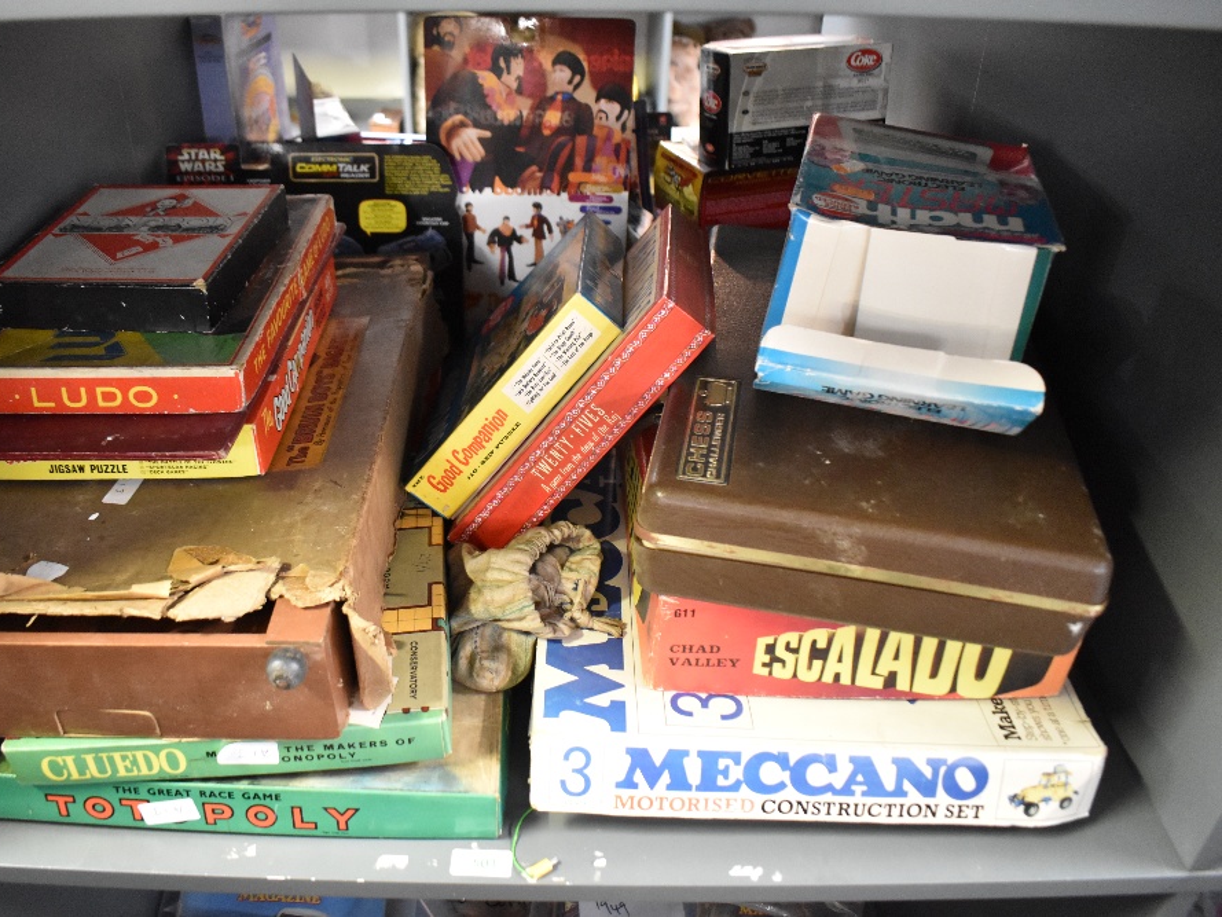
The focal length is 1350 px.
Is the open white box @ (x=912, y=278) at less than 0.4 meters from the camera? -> Nope.
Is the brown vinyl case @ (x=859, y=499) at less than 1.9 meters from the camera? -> Yep.
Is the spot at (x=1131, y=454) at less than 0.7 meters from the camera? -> Nope.
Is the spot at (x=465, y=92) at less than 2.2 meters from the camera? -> Yep.
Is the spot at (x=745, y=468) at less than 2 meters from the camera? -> Yep.
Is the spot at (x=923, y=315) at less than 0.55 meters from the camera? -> Nope.
